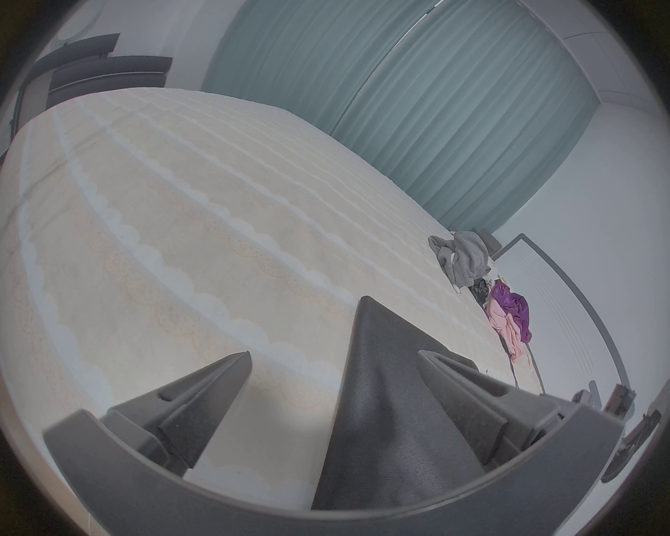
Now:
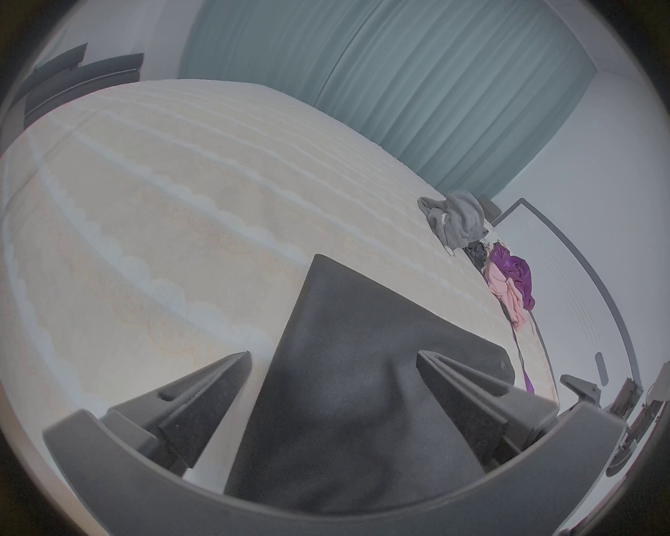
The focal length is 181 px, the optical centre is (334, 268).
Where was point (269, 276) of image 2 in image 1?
[331, 318]
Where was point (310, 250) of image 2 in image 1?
[357, 293]
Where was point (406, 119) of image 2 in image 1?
[416, 154]
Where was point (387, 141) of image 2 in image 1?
[397, 173]
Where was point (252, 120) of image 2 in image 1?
[288, 151]
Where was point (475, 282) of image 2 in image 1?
[478, 318]
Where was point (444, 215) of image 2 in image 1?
[453, 254]
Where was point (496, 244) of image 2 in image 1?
[497, 281]
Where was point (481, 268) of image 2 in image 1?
[482, 304]
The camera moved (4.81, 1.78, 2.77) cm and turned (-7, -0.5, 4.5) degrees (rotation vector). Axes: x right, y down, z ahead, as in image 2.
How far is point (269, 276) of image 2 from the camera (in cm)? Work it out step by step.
In image 1: (331, 318)
Lens distortion: small
Without the rotation = (331, 318) rotated by (7, 0.5, -4.5) degrees = (336, 295)
Disparity in x = 336 - 269 = 67 px
Pixels from centre = 336 - 334 = 2 px
Depth = (focal length × move right - pixels from centre × move ahead) / disparity = (181 × 4.81 - 2 × 2.77) / 67 = (870.61 - 5.54) / 67 = 865.07 / 67 = 12.9 cm
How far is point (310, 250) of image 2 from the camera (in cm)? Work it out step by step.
In image 1: (357, 293)
Lens distortion: small
Without the rotation = (357, 293) rotated by (7, 0.5, -4.5) degrees = (359, 269)
Disparity in x = 359 - 310 = 49 px
Pixels from centre = 359 - 334 = 25 px
Depth = (focal length × move right - pixels from centre × move ahead) / disparity = (181 × 4.81 - 25 × 2.77) / 49 = (870.61 - 69.25) / 49 = 801.36 / 49 = 16.4 cm
